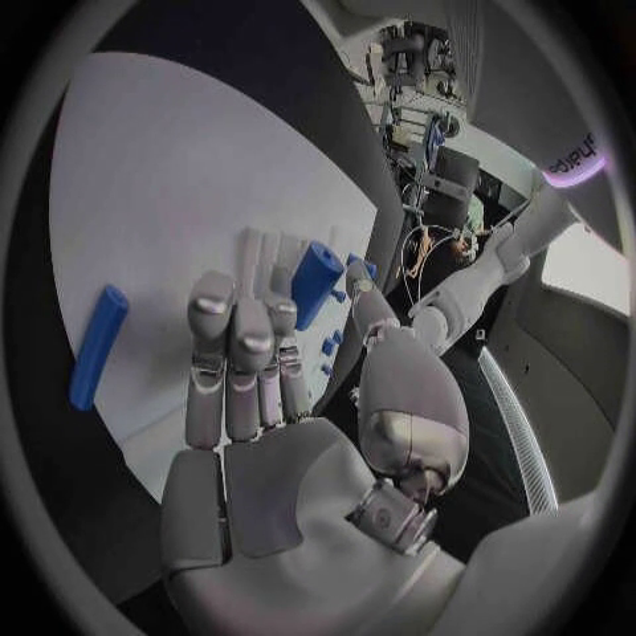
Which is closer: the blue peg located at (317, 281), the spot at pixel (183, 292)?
spot at pixel (183, 292)

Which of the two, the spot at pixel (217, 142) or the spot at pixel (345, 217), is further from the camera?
spot at pixel (345, 217)

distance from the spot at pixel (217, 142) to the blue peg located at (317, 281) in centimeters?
10.9

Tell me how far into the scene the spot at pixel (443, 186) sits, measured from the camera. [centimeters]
85.7

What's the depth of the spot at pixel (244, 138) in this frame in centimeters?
8.2

